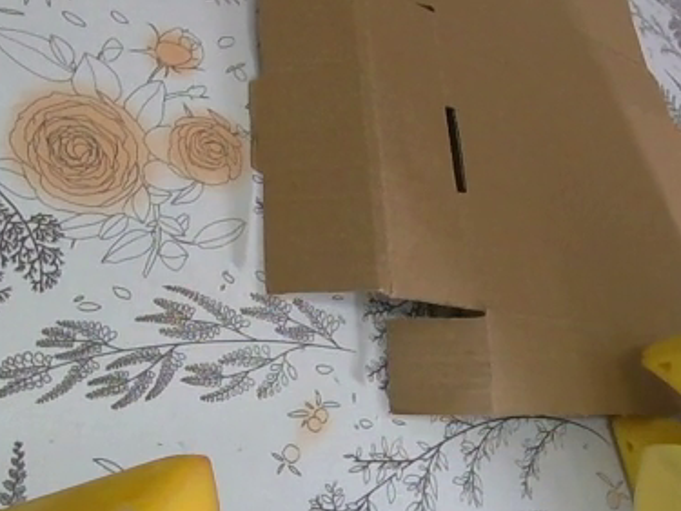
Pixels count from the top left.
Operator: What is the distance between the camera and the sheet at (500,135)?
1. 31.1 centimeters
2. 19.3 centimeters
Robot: 1
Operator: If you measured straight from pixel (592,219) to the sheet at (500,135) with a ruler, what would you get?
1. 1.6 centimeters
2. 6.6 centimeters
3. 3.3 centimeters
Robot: 2
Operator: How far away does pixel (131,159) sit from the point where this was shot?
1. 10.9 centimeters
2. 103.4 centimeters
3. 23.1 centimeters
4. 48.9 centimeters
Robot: 3
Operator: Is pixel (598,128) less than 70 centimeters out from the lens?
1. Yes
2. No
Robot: 1
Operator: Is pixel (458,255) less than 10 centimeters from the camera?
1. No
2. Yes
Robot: 1
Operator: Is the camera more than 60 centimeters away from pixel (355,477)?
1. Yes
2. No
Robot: 2
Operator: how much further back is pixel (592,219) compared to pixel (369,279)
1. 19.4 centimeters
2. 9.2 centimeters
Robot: 2
